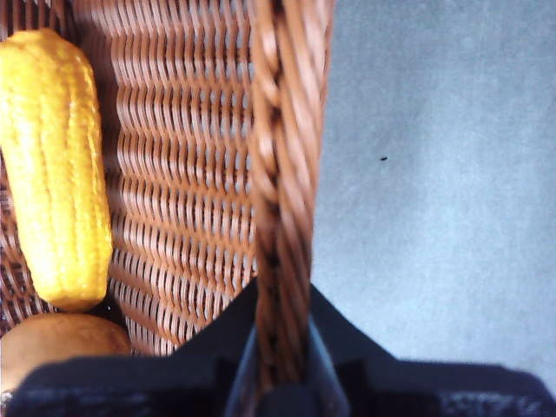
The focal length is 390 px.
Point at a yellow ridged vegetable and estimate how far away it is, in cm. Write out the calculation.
Pixel: (49, 104)
Endpoints: (40, 29), (67, 310)
Span in pixels = sqrt((67 - 40)^2 + (310 - 29)^2) = 282 px
True span: about 13.7 cm
Distance = focal length * true span / span in pixels = 390 * 13.7 / 282 = 18.9 cm
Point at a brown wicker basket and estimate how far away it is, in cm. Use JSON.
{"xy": [211, 86], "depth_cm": 16.4}
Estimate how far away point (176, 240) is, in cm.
18.4
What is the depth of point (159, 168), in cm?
18.4
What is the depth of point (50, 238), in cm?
18.9
